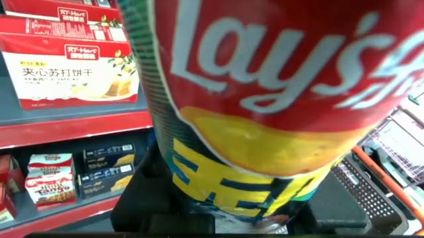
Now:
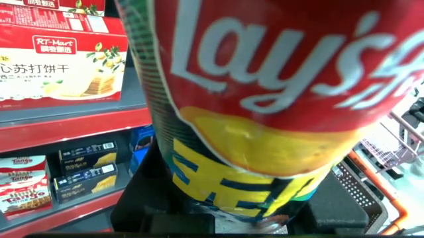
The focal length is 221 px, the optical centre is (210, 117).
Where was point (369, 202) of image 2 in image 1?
[387, 212]
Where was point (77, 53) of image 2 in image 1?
[99, 59]
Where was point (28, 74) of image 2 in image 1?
[59, 77]
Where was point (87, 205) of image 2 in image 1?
[106, 202]
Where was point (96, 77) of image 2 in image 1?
[115, 80]
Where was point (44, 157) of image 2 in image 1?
[70, 155]
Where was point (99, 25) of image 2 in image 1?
[119, 35]
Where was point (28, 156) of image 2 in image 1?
[58, 153]
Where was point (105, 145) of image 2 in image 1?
[124, 147]
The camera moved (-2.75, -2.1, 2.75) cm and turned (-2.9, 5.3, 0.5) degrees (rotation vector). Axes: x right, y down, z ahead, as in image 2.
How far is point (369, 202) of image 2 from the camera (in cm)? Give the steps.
Same point in image 1: (387, 212)
Lens distortion: small
With the camera's turn undone = (387, 212) rotated by (2.9, -5.3, -0.5) degrees = (353, 192)
Disparity in x = 353 - 369 = -16 px
Pixels from centre = 353 - 210 = 143 px
Depth = (focal length × move right - pixels from centre × move ahead) / disparity = (221 × (-2.75) - 143 × 2.75) / (-16) = (-607.75 - 393.25) / (-16) = -1001 / (-16) = 62.6 cm
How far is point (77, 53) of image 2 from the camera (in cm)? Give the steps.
Same point in image 1: (99, 59)
Lens distortion: small
With the camera's turn undone = (99, 59) rotated by (2.9, -5.3, -0.5) degrees = (69, 45)
Disparity in x = 69 - 77 = -8 px, too small to triangulate
Depth by eye ≈ 32.4 cm
